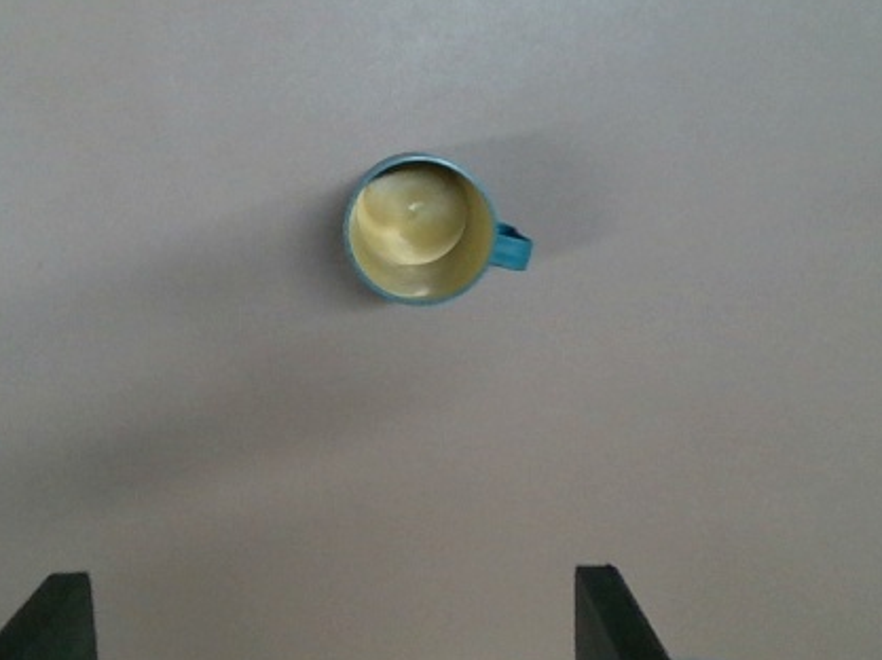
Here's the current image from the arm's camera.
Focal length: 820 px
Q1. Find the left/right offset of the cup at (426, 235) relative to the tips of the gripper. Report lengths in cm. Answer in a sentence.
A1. Measured sideways from the fingers, the position of the cup at (426, 235) is 3.7 centimetres right.

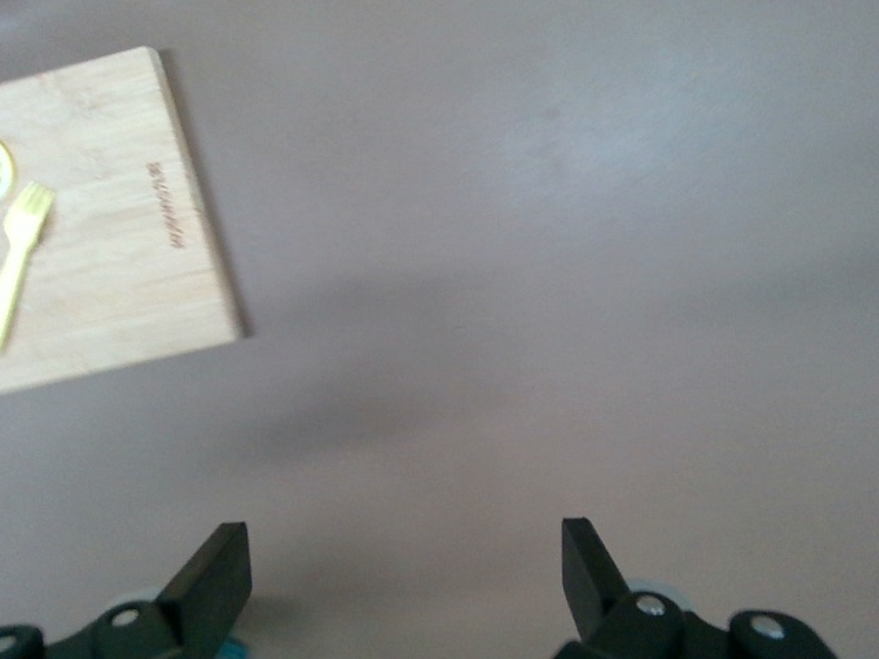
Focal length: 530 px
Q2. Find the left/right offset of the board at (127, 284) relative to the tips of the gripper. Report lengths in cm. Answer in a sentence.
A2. Measured sideways from the fingers, the position of the board at (127, 284) is 24.3 centimetres left.

